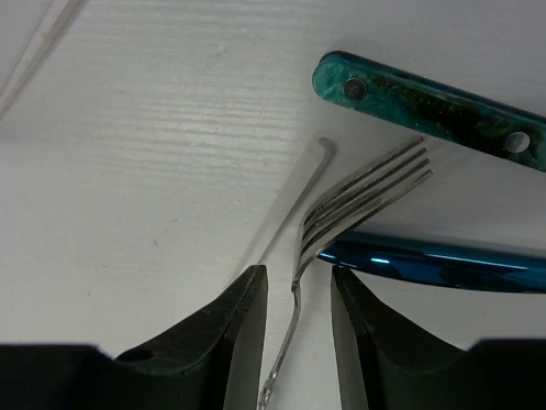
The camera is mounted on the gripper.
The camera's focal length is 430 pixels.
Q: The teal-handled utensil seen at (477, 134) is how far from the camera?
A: 115 mm.
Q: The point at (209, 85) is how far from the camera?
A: 133 mm.
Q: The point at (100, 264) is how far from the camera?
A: 201 mm.
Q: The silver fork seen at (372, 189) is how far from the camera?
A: 139 mm.
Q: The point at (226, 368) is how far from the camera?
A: 73 mm.
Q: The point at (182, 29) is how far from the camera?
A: 124 mm.
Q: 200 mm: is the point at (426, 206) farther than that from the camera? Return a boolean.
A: False
